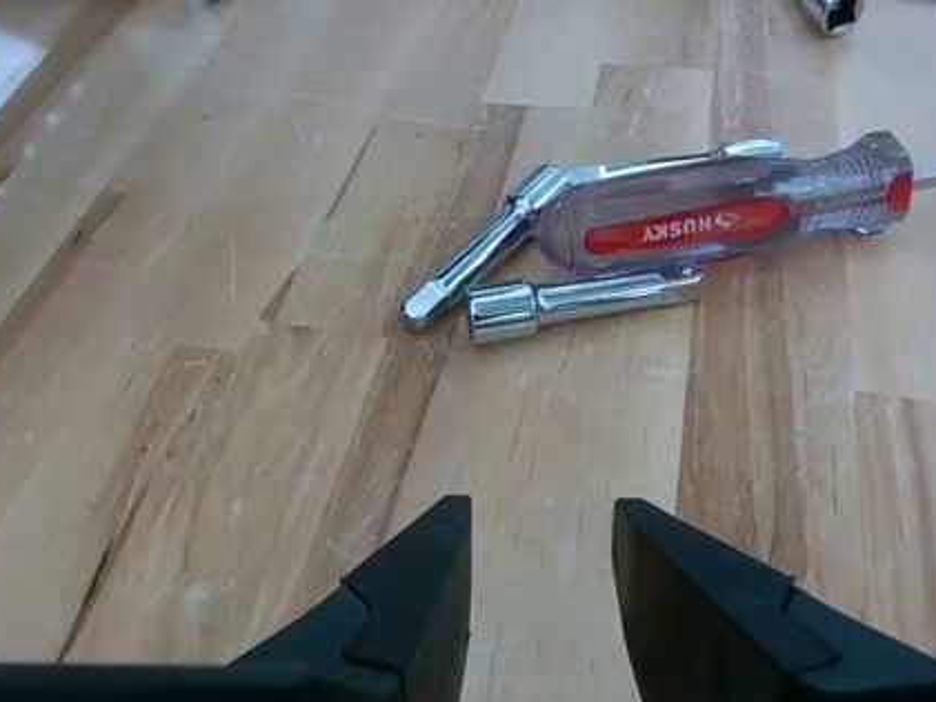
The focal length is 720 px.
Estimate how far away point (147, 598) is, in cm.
17.8
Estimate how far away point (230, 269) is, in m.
0.241
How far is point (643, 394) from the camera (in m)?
0.200
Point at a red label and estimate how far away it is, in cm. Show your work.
Location: (748, 218)
Edge pixels: (585, 247), (789, 211)
Size in the image = √((789 - 585)² + (247 - 211)²) = 207 px
True size ≈ 6.1 cm
Depth = focal length × true size / size in the image = 720 × 6.1 / 207 = 21.2 cm
